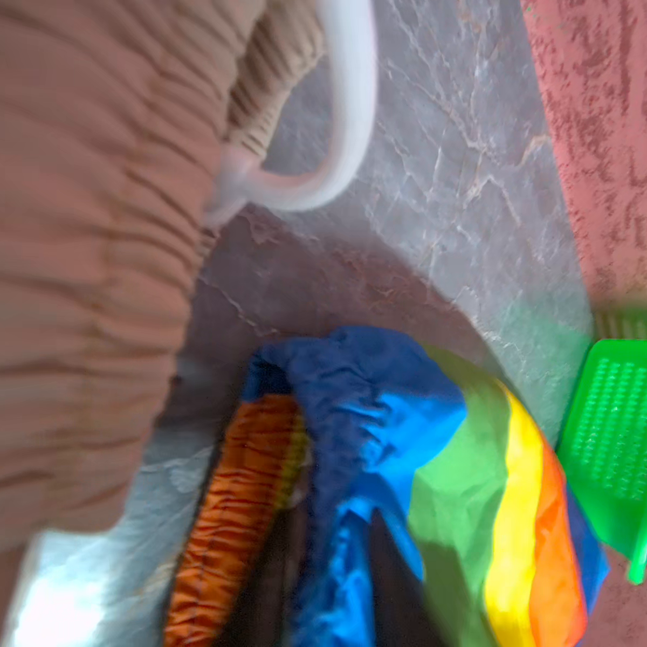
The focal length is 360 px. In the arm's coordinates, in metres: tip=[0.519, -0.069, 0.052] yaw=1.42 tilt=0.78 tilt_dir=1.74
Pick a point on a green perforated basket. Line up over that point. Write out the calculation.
Green perforated basket: at (621, 439)
Spot straight below the gripper: (245, 462)
Gap right in the picture ≈ 0.410 m
Gap up in the picture ≈ -0.134 m, ignoring height (the point only appears above the landing spot because of the viewpoint)
Picture right, in the arm's axes = (cos(yaw), sin(yaw)) = (cos(1.42), sin(1.42)) = (0.150, 0.989)
Picture up, in the arm's axes = (-sin(yaw), cos(yaw)) = (-0.989, 0.150)
Move = gap right × picture right + gap up × picture up = 0.410 × (0.150, 0.989) + (-0.134) × (-0.989, 0.150) = (0.194, 0.385) m
New position = tip + move = (0.519, -0.069) + (0.194, 0.385) = (0.713, 0.316) m
Length of the move = √(0.194² + 0.385²) = 0.431 m
Lined up already (within 0.02 m)? 0.431 ≥ 0.02, so no
